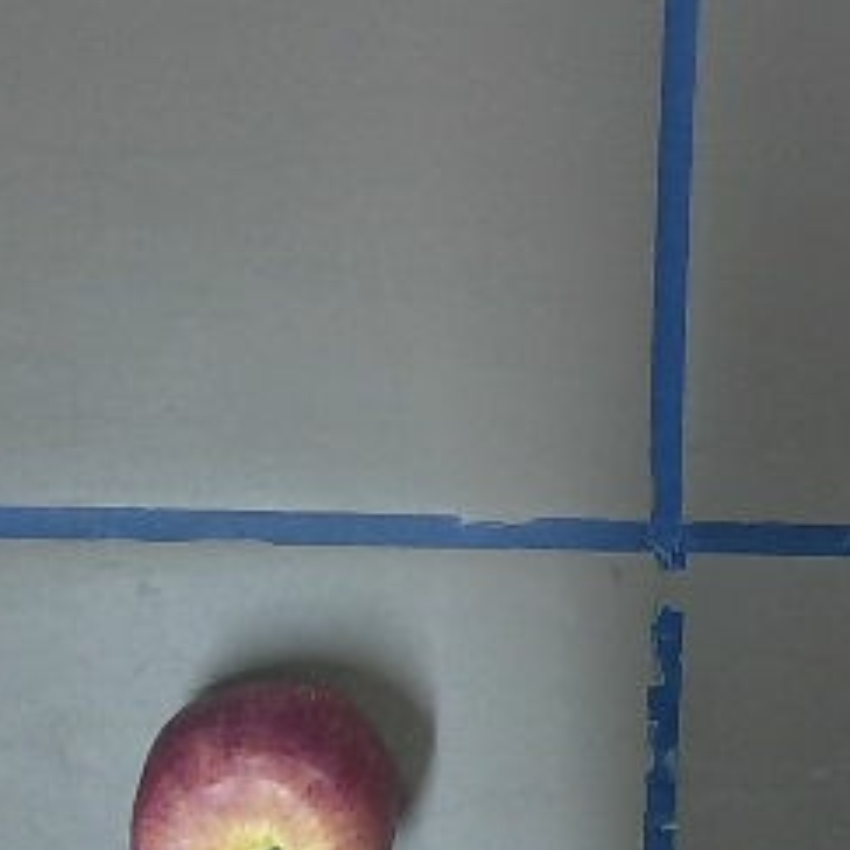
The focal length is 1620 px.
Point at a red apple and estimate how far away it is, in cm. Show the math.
Location: (264, 827)
Endpoints: (134, 818), (397, 818)
Size in the image = 397 - 134 = 263 px
Physical size: about 7.2 cm
Depth = focal length * physical size / size in the image = 1620 * 7.2 / 263 = 44.3 cm
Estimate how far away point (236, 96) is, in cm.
47.8
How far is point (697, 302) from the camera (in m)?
0.48
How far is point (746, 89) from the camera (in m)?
0.48
